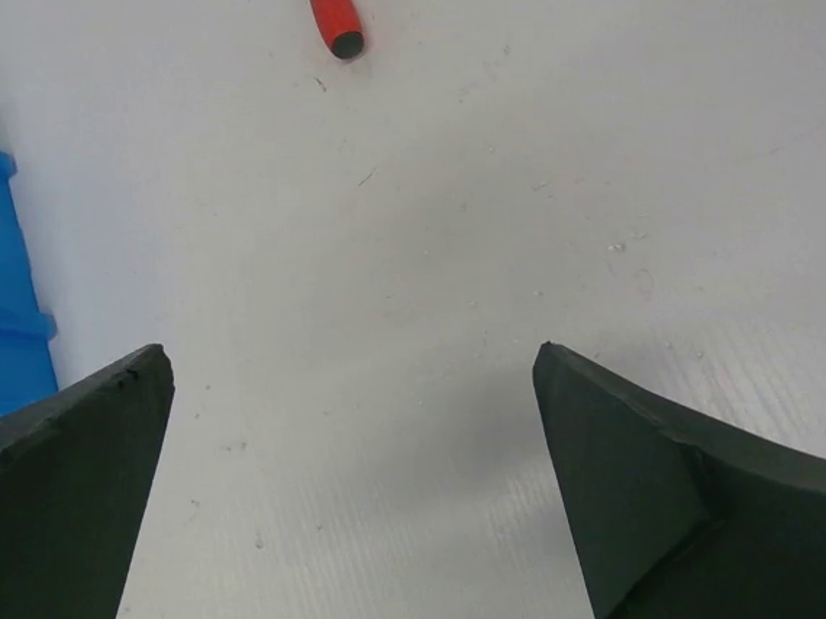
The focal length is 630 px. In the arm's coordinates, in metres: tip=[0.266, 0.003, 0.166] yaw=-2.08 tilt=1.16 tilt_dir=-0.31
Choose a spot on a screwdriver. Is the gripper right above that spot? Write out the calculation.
Screwdriver: pixel (335, 13)
Where the gripper would land: (492, 391)
Offset right in the picture ≈ -0.070 m
Offset up in the picture ≈ 0.201 m
Picture right, in the arm's axes = (cos(yaw), sin(yaw)) = (cos(-2.08), sin(-2.08)) = (-0.487, -0.873)
Picture up, in the arm's axes = (-sin(yaw), cos(yaw)) = (0.873, -0.487)
Move = offset right × picture right + offset up × picture up = -0.070 × (-0.487, -0.873) + 0.201 × (0.873, -0.487) = (0.210, -0.037) m
Target = tip + move = (0.266, 0.003) + (0.210, -0.037) = (0.476, -0.034) m
Distance to move = √(0.210² + (-0.037)²) = 0.213 m
Lined up (within 0.02 m)? 0.213 ≥ 0.02, so no
